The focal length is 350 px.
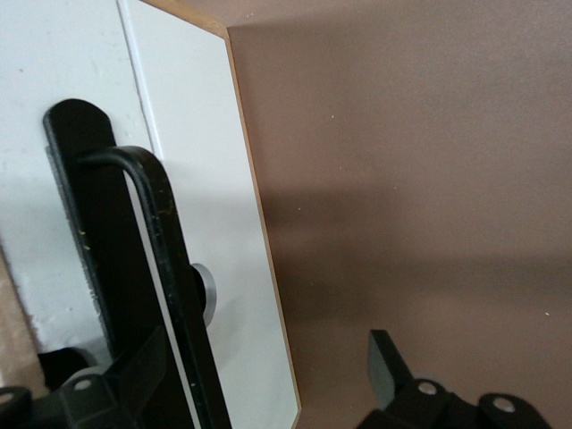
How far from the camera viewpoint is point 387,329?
28.4 cm

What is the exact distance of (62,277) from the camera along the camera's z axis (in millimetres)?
128

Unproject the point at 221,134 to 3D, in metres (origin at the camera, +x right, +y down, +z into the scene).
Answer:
(-0.047, -0.059, 0.243)

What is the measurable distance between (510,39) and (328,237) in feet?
0.58

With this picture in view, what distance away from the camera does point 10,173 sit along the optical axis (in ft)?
0.38

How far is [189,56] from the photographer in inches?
8.54

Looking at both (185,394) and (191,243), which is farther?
(191,243)

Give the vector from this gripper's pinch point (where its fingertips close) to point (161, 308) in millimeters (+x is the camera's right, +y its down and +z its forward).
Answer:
(-51, -19, 1)

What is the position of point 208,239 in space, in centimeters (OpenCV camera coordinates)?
(-5.0, 1.4, 21.7)

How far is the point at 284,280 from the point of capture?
305 millimetres

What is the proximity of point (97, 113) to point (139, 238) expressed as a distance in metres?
0.06

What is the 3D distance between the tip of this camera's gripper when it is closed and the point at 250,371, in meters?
0.10

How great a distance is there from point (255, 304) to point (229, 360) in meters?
0.05

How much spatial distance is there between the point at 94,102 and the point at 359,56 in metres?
0.17

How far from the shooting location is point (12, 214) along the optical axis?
11.4 cm

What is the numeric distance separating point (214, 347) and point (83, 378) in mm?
109

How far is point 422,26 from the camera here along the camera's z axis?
0.23 m

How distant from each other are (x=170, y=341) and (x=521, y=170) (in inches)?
9.31

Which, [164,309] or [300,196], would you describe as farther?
[300,196]

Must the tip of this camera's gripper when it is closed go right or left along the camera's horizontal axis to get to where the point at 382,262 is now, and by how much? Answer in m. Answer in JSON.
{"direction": "right", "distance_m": 0.084}

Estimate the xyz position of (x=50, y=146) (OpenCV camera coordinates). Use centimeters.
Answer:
(-8.8, -2.7, 12.7)

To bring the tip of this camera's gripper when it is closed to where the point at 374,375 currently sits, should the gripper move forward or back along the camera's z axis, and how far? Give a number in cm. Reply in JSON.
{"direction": "back", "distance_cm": 2.8}

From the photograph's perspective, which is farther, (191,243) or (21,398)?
(191,243)

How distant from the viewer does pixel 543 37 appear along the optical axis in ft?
0.67

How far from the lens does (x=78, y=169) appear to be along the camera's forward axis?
133 millimetres

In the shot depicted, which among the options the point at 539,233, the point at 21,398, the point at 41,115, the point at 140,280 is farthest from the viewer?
the point at 539,233

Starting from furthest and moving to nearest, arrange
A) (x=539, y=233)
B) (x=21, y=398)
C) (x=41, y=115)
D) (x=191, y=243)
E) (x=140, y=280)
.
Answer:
(x=539, y=233) > (x=191, y=243) > (x=140, y=280) > (x=41, y=115) > (x=21, y=398)
